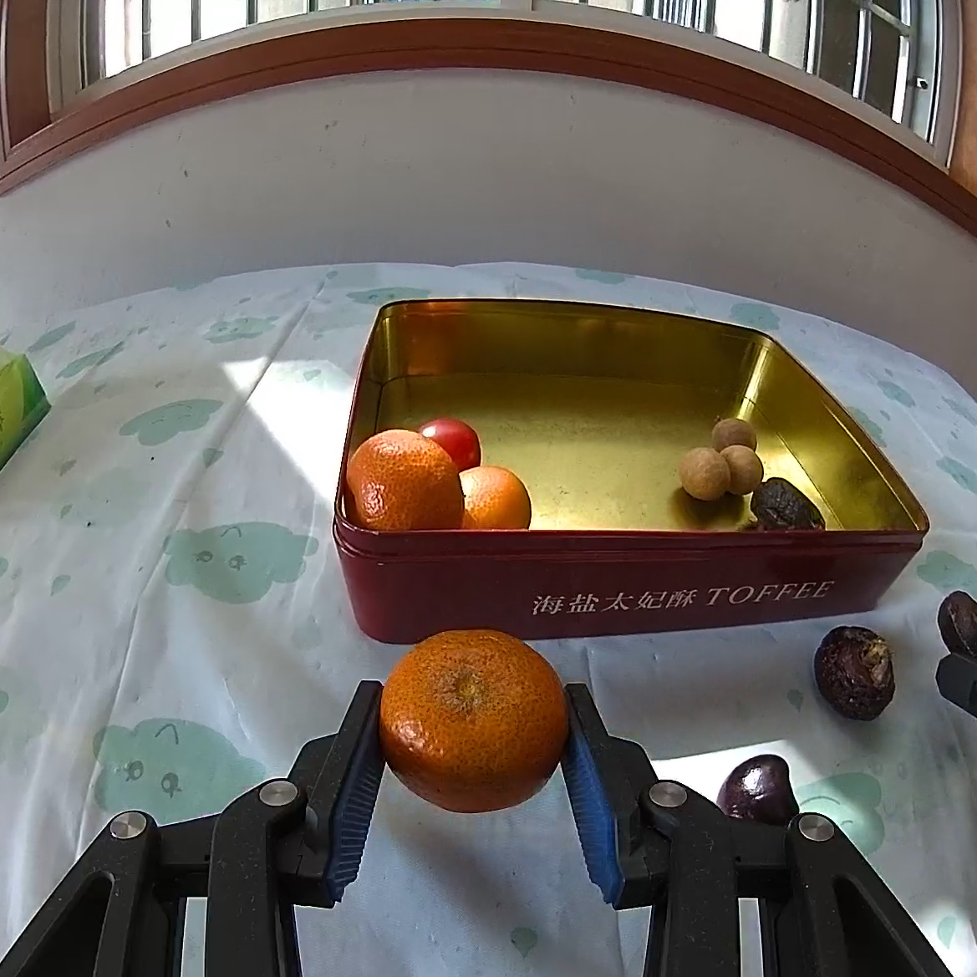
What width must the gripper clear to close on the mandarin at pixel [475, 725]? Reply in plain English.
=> My estimate is 3.9 cm.
